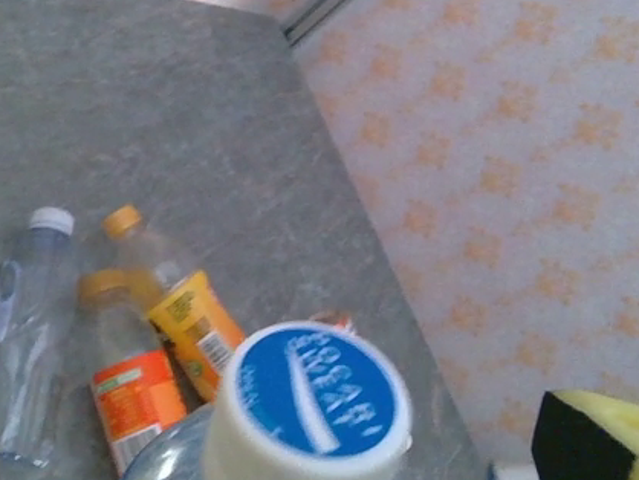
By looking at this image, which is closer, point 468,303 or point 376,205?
point 468,303

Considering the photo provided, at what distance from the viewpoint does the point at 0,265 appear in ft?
1.406

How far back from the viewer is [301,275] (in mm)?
674

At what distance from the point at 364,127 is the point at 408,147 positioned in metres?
0.076

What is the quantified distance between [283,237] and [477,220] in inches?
10.67

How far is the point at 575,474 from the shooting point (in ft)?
0.289

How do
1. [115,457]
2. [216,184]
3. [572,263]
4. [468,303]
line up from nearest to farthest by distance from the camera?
[115,457] → [216,184] → [572,263] → [468,303]

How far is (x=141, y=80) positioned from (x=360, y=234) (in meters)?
0.339

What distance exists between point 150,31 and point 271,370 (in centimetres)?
64.3

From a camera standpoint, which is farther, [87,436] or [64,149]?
[64,149]

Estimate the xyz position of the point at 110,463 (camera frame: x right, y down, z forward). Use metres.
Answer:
(-0.153, 0.164, 0.436)

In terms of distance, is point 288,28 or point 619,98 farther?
point 288,28

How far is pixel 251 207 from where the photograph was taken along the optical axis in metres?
0.660

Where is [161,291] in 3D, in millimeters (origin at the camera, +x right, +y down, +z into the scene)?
(-125, 40, 469)

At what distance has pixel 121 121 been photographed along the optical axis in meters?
0.571

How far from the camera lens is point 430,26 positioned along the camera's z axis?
2.602ft

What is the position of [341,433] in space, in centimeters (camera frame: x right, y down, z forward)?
(0.3, 2.7, 8.7)

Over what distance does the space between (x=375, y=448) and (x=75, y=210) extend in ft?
1.529

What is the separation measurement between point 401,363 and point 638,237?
0.295m

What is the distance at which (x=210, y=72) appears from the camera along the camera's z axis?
27.67 inches

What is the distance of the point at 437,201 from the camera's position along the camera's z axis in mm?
827

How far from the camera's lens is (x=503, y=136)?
2.503 ft

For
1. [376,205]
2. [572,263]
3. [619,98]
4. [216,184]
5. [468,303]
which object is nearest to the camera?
[216,184]
